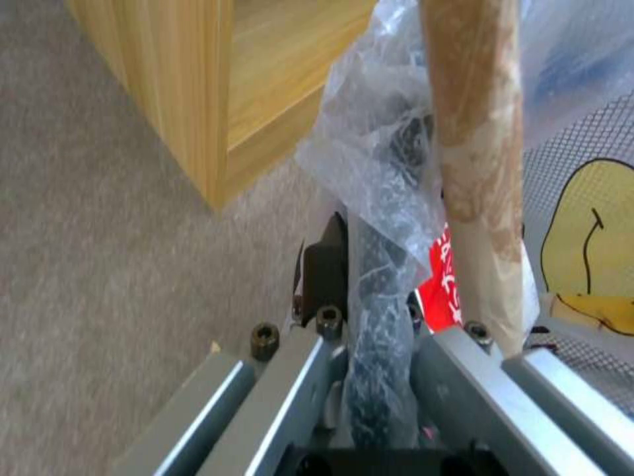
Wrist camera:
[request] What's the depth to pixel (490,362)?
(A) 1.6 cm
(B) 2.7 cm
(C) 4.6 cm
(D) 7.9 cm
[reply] (D)
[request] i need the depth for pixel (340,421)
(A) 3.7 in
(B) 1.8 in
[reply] (A)
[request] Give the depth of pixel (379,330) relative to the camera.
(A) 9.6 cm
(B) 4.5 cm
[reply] (A)
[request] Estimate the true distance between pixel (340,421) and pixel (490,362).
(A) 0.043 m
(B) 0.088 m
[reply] (A)
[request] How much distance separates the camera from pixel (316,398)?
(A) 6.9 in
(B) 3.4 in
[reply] (B)
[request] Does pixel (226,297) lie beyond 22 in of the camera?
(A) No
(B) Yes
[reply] (A)
